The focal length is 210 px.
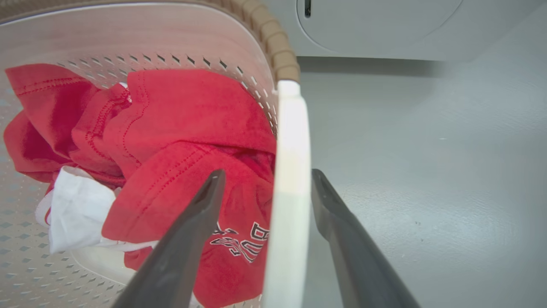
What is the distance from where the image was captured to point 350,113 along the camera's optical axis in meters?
0.228

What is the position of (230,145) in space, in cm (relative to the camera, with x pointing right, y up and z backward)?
(-2.7, 1.6, -13.3)

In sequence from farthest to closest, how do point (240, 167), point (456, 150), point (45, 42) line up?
1. point (456, 150)
2. point (45, 42)
3. point (240, 167)

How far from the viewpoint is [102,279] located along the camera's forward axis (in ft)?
0.655

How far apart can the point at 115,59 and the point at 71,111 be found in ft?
0.170

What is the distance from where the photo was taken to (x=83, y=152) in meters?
0.143

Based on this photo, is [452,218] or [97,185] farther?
[452,218]

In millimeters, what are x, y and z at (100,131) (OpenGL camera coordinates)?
(-119, 27, -143)

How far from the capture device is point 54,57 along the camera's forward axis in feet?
0.539

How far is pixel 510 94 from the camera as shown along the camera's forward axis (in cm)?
19.6

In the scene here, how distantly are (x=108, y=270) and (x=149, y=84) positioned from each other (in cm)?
18.5

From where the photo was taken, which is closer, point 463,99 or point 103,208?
point 103,208

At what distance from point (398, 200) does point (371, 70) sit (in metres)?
0.142

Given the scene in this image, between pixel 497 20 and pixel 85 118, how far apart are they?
0.322 m

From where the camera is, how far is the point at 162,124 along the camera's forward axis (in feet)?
0.445

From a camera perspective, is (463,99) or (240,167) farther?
(463,99)

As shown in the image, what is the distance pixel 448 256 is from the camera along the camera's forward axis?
0.185 metres

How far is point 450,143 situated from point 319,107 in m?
0.133

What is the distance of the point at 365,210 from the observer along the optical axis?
208 mm

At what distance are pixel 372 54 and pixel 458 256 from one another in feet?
0.672

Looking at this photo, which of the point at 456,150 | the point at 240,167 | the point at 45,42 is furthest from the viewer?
the point at 456,150

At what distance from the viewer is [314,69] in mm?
243

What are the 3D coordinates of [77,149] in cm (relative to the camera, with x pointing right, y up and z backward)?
(-13.9, 1.5, -14.6)
